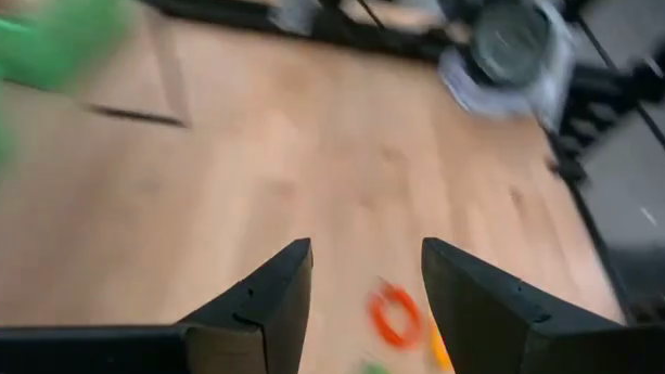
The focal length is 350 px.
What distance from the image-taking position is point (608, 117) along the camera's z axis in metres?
0.619

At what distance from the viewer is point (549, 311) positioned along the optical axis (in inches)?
2.38

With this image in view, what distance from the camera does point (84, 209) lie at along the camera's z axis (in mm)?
342

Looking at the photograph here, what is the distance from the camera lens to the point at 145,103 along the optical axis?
17.24 inches

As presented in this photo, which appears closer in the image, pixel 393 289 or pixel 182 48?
pixel 393 289

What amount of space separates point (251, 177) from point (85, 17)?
0.691 feet

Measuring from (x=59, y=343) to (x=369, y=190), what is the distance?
389mm

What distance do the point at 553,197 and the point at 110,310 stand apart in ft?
1.705

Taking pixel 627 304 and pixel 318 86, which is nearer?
pixel 627 304

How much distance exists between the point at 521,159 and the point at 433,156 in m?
0.138

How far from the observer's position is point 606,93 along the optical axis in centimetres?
60.1

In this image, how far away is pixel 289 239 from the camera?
14.25 inches

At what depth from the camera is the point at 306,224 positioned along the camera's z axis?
1.230 feet

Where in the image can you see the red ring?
(395, 317)

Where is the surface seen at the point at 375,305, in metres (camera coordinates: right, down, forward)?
(0.042, 0.114, 0.337)

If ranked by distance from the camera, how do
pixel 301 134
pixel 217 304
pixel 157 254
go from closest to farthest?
pixel 217 304, pixel 157 254, pixel 301 134

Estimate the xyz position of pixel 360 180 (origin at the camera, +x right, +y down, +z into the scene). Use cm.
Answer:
(3.4, -0.8, 42.3)

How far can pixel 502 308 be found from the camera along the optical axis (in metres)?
0.063
